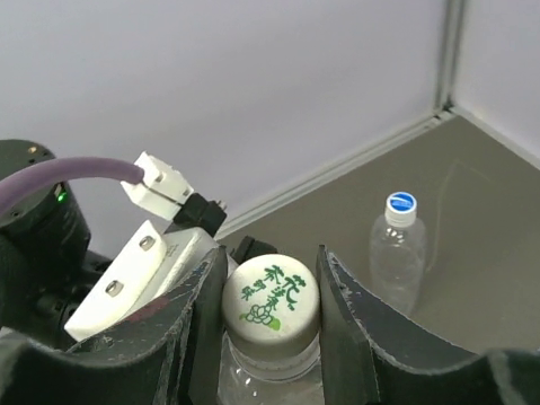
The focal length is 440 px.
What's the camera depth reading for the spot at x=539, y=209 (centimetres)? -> 66.7 centimeters
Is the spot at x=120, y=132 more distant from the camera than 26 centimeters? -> yep
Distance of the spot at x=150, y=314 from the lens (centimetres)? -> 8.7 centimeters
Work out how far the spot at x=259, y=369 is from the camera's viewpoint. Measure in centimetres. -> 12.4 centimeters
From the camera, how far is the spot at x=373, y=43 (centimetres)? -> 73.0 centimeters
